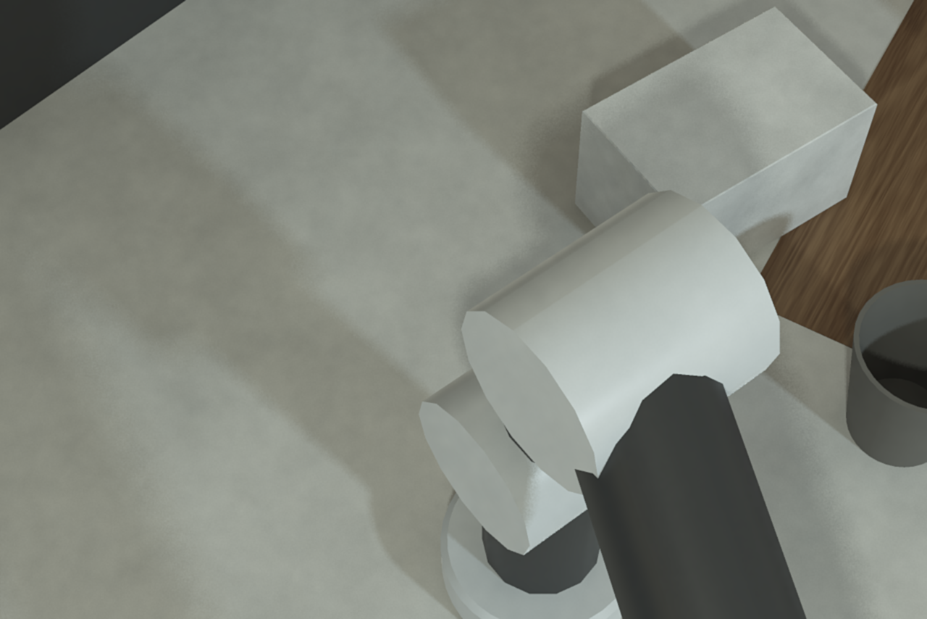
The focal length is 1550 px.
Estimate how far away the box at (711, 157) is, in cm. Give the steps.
Actual span ≈ 18.8 cm
Edge pixels: (592, 223), (852, 81)
Span in pixels = √((852 - 592)² + (223 - 81)²) = 296 px
Depth = focal length · actual span / span in pixels = 1550 · 18.8 / 296 = 98.4 cm
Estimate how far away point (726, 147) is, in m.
0.94
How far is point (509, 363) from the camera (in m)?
0.61
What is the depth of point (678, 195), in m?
0.63
